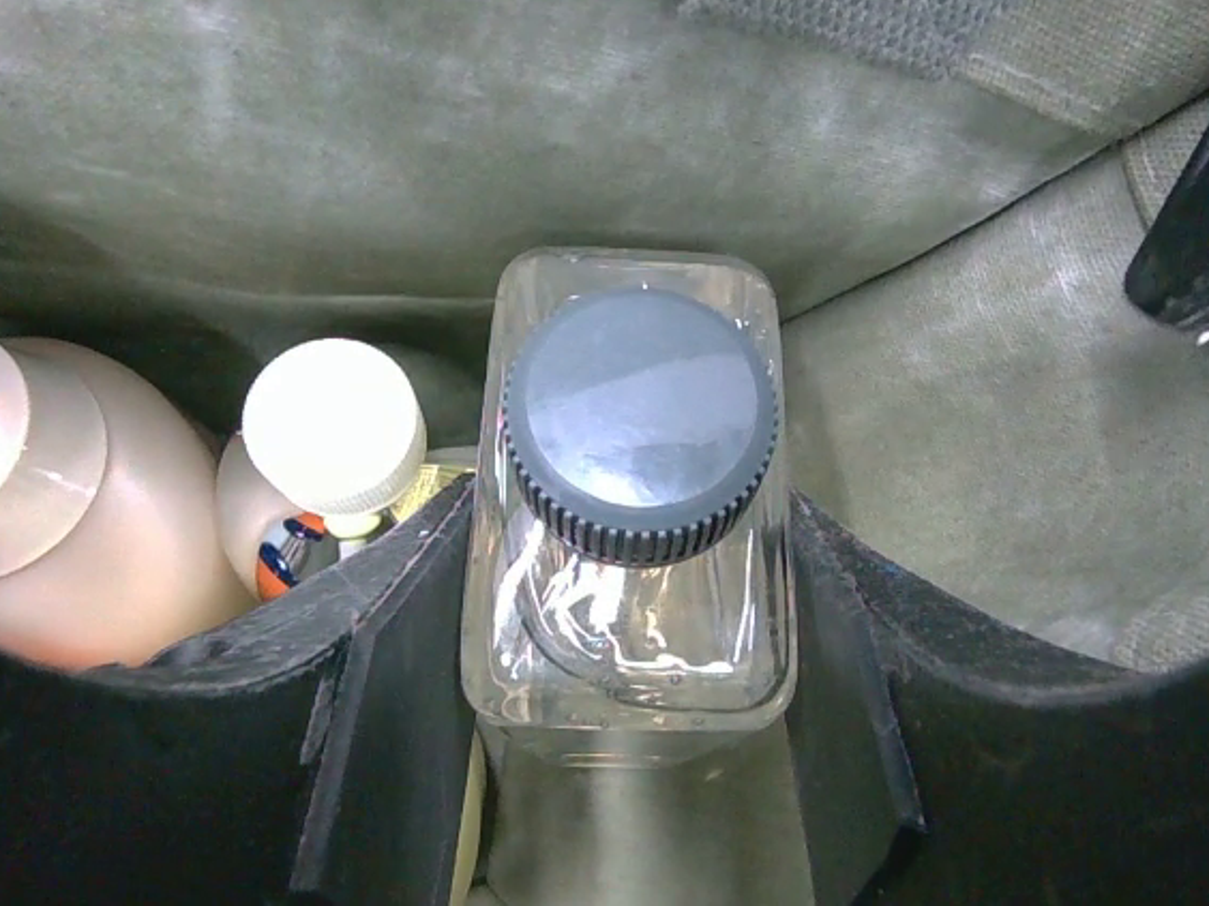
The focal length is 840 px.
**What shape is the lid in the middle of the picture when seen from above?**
It is round, like a disc.

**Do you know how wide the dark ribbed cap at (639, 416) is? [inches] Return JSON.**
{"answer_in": 1.3}

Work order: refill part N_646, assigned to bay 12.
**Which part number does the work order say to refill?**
The work order says to refill part N_646.

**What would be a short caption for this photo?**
Clear bottle between black gripper fingers

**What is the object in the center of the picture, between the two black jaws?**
A clear bottle with a grey lid

